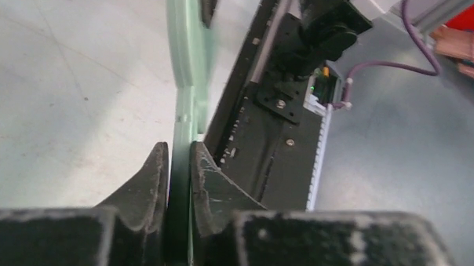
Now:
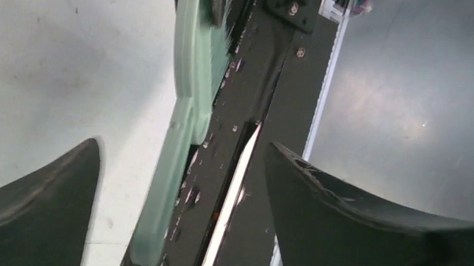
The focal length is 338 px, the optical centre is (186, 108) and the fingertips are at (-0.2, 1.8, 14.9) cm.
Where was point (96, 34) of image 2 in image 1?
[101, 120]
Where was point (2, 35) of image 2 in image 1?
[17, 117]
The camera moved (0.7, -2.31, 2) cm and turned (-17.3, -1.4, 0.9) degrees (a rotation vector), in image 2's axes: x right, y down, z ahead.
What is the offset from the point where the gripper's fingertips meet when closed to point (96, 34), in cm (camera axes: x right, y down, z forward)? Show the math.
Match in image 1: (101, 120)
Lens distortion: small
Without the rotation = (101, 120) rotated by (17.3, 1.4, -0.9) degrees = (106, 17)
Shift in y = 17 - 34 = -17 px
Pixels from centre = 17 - 108 = -91 px
Depth = (focal length × move down - pixels from centre × move ahead) / shift = (338 × (-2.31) - (-91) × 2) / (-17) = (-780.78 - (-182)) / (-17) = -598.78 / (-17) = 35.2 cm
Right of the camera = (x - centre x) × depth / focal length = (96 - 186) × 35.2 / 338 = -9.4 cm
Down from the camera = (y - centre y) × depth / focal length = (34 - 108) × 35.2 / 338 = -7.7 cm
From the fingertips = (right, down, depth) - fingertips = (-9.4, -7.7, 35.2) - (-0.2, 1.8, 14.9) = (-9.2, -9.5, 20.3) cm
Is that point where the fingertips would close? no
